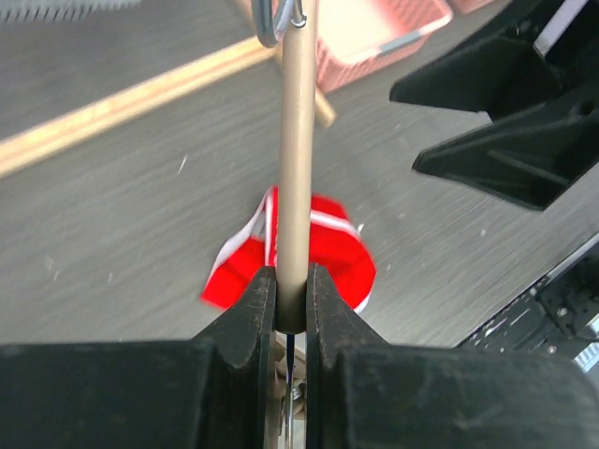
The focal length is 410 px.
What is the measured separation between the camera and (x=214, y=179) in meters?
0.509

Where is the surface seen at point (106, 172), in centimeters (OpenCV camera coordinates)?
(-23.2, -6.2, 48.0)

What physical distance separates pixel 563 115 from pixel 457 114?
1.523 feet

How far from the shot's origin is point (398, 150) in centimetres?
58.4

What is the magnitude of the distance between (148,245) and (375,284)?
282mm

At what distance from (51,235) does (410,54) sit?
1.866ft

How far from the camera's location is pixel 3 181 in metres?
0.450

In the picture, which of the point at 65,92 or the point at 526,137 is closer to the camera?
the point at 526,137

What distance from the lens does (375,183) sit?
56.0 centimetres

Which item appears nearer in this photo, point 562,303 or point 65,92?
point 65,92

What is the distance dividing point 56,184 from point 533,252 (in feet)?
2.097

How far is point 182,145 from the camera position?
513 mm

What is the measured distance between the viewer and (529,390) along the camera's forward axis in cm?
3.2

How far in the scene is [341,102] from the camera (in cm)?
58.7

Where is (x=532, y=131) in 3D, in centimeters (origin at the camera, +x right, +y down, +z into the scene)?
(11.6, -4.6, 20.2)

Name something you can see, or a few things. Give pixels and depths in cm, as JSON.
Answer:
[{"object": "bar", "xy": [296, 150], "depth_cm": 11.7}]

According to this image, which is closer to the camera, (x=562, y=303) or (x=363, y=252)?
(x=363, y=252)

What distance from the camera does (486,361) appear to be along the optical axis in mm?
33
